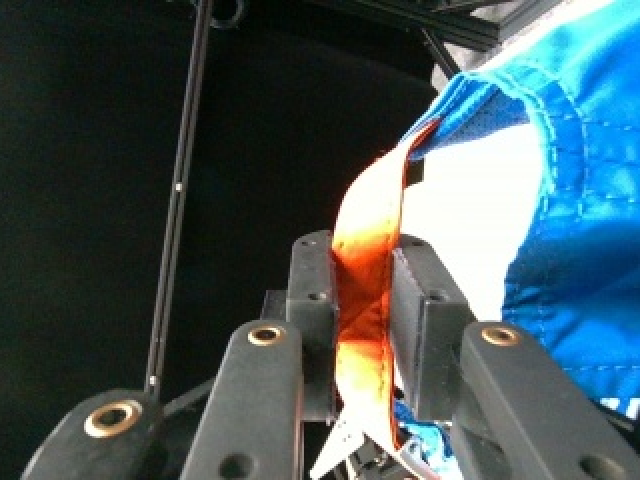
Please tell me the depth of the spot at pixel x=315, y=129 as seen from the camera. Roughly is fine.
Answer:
around 1.5 m
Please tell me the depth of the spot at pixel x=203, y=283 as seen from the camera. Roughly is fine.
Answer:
around 1.3 m
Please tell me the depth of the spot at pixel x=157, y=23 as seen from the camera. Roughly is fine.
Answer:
around 1.4 m
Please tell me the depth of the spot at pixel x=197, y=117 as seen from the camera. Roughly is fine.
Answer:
around 1.4 m
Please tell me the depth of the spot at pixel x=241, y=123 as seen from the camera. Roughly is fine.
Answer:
around 1.4 m
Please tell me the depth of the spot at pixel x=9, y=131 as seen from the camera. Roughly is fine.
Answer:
around 1.2 m
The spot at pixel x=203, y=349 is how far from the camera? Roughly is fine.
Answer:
around 1.3 m
